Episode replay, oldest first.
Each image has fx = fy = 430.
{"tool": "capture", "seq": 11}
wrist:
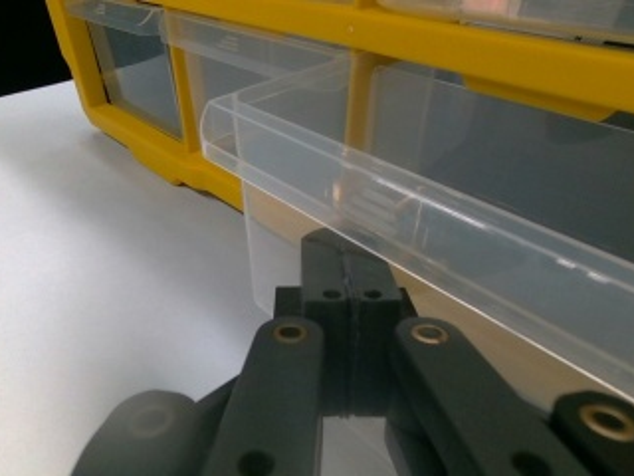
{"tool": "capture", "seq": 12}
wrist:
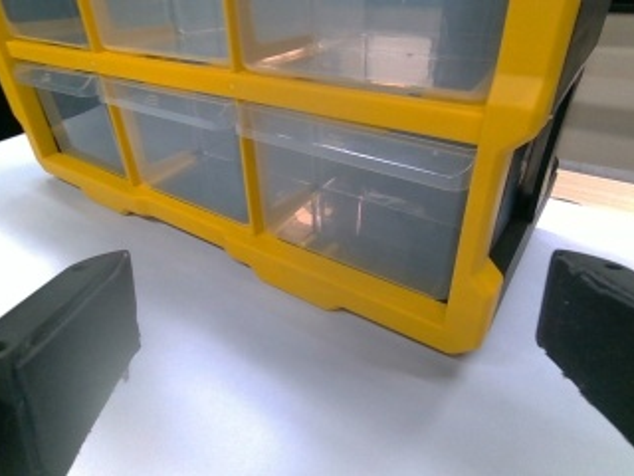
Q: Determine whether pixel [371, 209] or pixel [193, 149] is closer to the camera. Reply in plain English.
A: Pixel [371, 209] is closest.
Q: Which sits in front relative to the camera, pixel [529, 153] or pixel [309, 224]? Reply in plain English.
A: Pixel [529, 153] is nearer the lens.
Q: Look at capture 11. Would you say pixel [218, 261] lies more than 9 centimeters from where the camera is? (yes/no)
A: Yes
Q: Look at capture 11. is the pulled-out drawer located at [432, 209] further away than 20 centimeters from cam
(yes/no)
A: No
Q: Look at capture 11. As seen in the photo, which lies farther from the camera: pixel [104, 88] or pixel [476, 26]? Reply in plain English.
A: Pixel [104, 88].
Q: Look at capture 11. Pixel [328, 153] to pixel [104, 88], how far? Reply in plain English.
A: I'd say 30.9 centimeters.
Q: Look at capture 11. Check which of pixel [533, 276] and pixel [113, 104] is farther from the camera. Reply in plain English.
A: Pixel [113, 104], by depth.
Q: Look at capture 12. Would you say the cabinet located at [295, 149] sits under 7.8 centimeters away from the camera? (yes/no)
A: No
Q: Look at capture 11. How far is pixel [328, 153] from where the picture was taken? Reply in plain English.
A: Looks like 8.6 centimeters.
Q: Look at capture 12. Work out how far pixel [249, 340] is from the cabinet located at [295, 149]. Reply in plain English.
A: It's about 10.0 centimeters.
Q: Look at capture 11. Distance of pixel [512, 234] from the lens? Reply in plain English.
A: 6.8 centimeters.
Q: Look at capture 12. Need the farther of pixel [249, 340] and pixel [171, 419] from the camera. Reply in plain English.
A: Pixel [249, 340] sits farther back.
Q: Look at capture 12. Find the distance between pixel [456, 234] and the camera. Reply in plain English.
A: Estimated at 18.3 centimeters.
